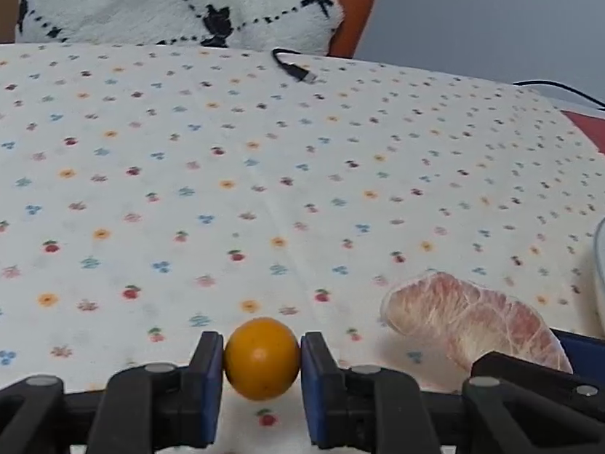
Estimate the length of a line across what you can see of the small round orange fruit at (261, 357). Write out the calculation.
True span ≈ 2.4 cm
Endpoints: (261, 317), (261, 400)
Span in the image = 400 − 317 = 83 px
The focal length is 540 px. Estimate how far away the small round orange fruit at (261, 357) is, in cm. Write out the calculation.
Depth = focal length × true span ÷ span in the image = 540 × 2.4 ÷ 83 = 15.6 cm
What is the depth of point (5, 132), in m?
0.295
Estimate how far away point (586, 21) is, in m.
0.953
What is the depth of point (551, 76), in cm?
106.4
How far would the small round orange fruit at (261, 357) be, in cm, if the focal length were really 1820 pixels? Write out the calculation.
Depth = focal length × true span ÷ span in the image = 1820 × 2.4 ÷ 83 = 52.6 cm
